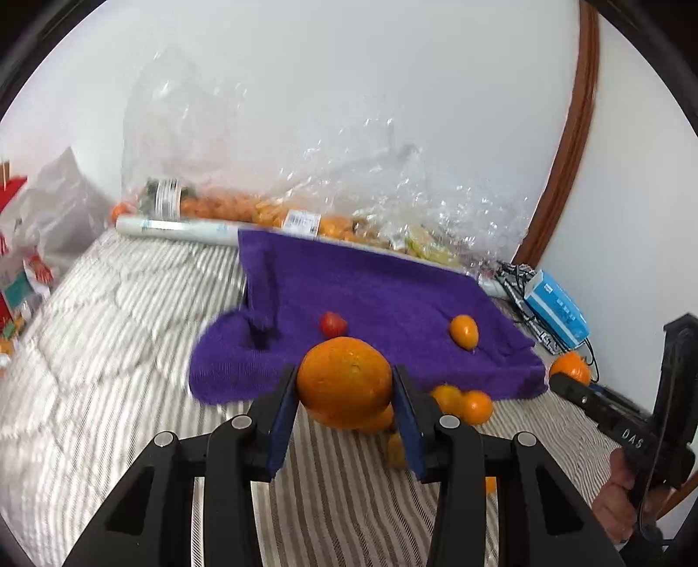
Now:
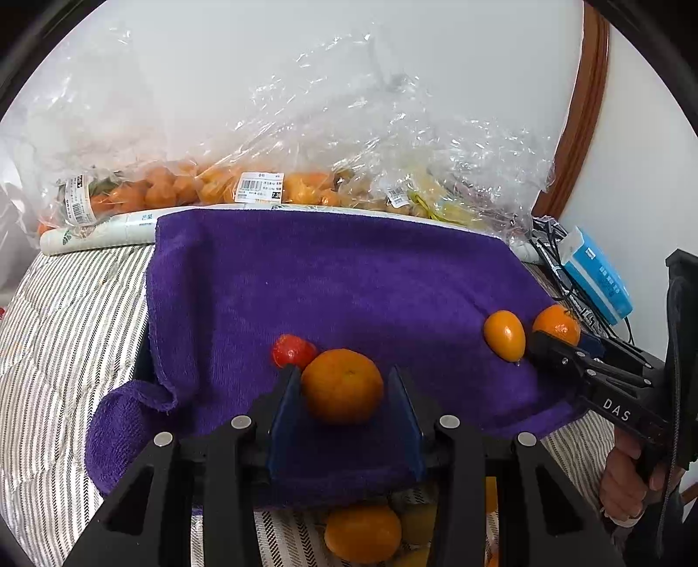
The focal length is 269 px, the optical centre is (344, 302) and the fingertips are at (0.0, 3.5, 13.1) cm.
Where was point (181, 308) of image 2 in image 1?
[264, 280]
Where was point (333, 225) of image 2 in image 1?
[351, 255]
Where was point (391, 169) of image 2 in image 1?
[394, 221]
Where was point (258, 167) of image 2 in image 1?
[301, 207]
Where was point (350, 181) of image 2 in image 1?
[365, 227]
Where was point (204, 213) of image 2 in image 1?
[270, 234]
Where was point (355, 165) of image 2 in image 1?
[369, 215]
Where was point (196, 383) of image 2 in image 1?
[272, 322]
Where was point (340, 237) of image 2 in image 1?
[356, 263]
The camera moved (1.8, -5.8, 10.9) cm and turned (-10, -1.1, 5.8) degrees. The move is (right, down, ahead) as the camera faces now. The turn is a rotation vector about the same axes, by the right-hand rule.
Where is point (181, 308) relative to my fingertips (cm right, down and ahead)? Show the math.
Same point in image 1: (264, 280)
Lens distortion: too large to triangulate
Estimated depth ~ 13.5 cm
Right of the camera ~ -9.4 cm
Down from the camera ~ 0.3 cm
Offset = (right, down, depth) - fingertips = (-9.4, 0.3, 13.5) - (0.0, 3.5, 13.1) = (-9.4, -3.2, 0.4) cm
Between the fingers? no
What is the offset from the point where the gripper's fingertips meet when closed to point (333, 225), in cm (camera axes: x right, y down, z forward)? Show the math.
Same point in image 1: (351, 255)
Lens distortion: small
Without the rotation = (351, 255) rotated by (10, 1.1, -5.8) degrees = (349, 204)
Parallax in y = 204 - 225 = -21 px
Pixels from centre = 204 - 302 = -98 px
Depth = (focal length * move down - pixels from centre * move ahead) / parallax = (269 * (-5.8) - (-98) * 10.9) / (-21) = (-1560.2 - (-1068.2)) / (-21) = -492 / (-21) = 23.4 cm
Right of the camera ~ -1.0 cm
Down from the camera ~ -6.9 cm
Offset = (right, down, depth) - fingertips = (-1.0, -6.9, 23.4) - (0.0, 3.5, 13.1) = (-1.0, -10.4, 10.3) cm
Between the fingers? no
